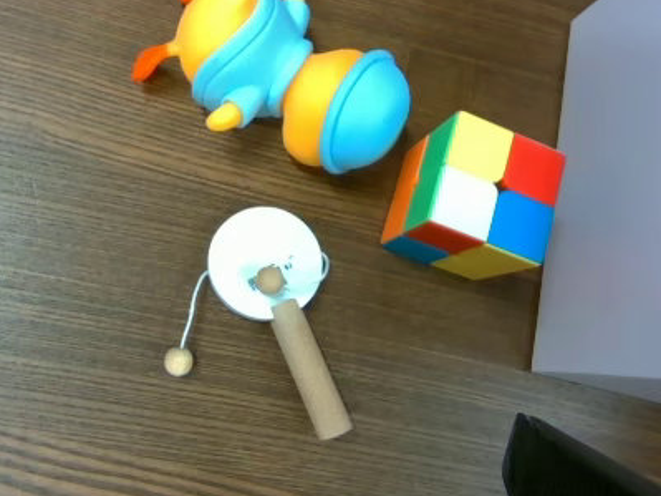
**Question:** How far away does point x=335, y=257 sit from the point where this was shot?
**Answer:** 25.2 centimeters or so.

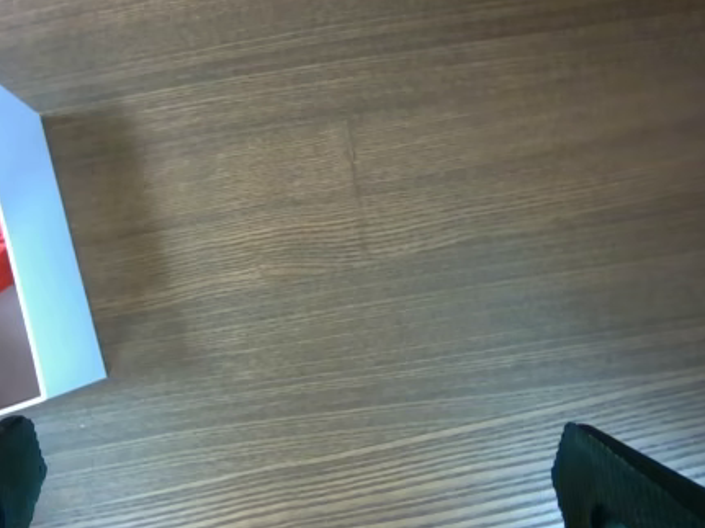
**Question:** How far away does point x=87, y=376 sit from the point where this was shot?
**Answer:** 31.0 centimeters or so.

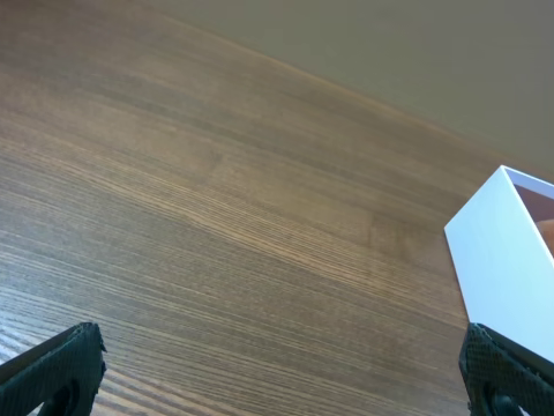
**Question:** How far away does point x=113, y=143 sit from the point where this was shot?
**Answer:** 34.2 centimeters or so.

